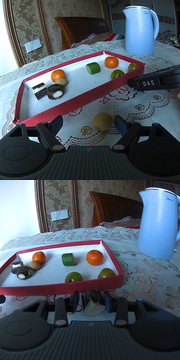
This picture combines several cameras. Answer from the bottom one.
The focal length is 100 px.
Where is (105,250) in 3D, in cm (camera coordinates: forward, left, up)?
(29.0, -4.4, 5.6)

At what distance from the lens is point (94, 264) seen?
0.26m

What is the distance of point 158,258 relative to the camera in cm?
28.1

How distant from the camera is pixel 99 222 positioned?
110.8 cm

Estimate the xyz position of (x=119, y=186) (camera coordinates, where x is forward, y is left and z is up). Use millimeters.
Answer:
(1211, -470, 1353)

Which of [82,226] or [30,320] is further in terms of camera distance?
[82,226]

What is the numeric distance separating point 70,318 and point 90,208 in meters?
1.25

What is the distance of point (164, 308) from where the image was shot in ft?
0.46

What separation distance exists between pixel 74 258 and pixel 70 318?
0.15 metres

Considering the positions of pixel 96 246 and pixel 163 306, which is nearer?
pixel 163 306

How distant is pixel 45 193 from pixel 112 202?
0.89m

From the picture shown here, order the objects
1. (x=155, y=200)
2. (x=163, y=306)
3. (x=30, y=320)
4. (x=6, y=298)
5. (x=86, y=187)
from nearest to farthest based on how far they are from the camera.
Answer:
1. (x=30, y=320)
2. (x=163, y=306)
3. (x=6, y=298)
4. (x=155, y=200)
5. (x=86, y=187)

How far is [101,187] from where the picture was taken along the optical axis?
1.04 m

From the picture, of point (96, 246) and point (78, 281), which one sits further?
point (96, 246)

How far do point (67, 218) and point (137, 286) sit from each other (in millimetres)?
971

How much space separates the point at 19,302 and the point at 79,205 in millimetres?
1136

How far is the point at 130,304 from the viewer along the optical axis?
0.279 feet

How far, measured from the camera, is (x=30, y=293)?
0.18 m

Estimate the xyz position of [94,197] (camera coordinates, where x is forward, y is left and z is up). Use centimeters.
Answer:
(98.1, -5.5, 82.7)

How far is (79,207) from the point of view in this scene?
99.6 centimetres

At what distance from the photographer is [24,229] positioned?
0.74 meters

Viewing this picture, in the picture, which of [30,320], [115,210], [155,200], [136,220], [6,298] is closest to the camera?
[30,320]

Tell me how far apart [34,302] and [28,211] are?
3.083ft
